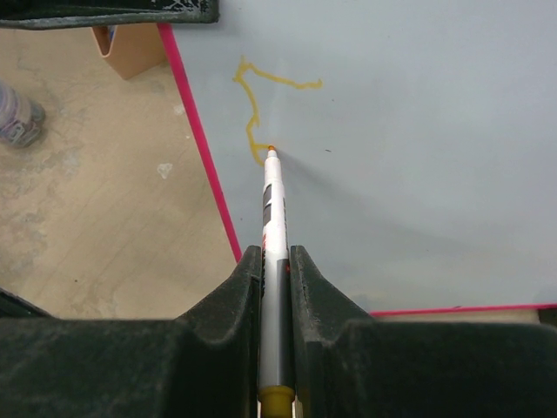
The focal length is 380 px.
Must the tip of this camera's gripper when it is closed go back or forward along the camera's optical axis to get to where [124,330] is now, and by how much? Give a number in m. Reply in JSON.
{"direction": "back", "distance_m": 0.115}

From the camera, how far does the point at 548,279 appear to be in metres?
0.275

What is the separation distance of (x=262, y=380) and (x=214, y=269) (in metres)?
0.284

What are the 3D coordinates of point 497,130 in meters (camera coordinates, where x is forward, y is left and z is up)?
(0.189, -0.110, 0.040)

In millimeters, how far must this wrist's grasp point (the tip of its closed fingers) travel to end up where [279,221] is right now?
14

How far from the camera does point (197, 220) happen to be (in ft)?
1.245

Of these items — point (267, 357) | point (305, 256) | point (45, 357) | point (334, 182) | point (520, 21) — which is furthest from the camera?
point (334, 182)

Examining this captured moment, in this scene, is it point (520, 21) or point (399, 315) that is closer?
point (520, 21)

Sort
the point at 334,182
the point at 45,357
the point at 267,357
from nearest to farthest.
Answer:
the point at 45,357
the point at 267,357
the point at 334,182

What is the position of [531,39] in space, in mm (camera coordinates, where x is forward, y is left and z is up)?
(157, -106, 71)

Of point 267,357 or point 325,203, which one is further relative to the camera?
point 325,203

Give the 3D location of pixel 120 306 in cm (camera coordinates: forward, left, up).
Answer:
(37.1, 15.6, -9.6)

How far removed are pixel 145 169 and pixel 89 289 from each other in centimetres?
13.4

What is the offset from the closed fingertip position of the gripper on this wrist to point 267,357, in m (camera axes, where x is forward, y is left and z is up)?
(-0.055, 0.002, -0.019)

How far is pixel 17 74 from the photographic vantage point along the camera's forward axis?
0.444 meters

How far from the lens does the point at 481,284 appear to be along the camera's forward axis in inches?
11.04

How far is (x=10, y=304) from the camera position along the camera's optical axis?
38.3 centimetres

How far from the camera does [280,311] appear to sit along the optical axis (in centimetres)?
10.7

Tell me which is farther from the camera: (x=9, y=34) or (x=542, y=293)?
(x=9, y=34)

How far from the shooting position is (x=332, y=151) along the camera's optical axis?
202 millimetres

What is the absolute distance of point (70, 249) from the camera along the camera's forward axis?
1.279 ft

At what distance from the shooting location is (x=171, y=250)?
0.376 meters

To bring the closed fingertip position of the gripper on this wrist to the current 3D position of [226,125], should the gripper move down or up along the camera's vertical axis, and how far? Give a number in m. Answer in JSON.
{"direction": "up", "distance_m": 0.060}

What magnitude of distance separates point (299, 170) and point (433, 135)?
72 millimetres

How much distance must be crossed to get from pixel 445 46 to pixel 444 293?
19.6 centimetres

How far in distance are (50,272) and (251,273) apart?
0.361m

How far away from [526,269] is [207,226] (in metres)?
0.273
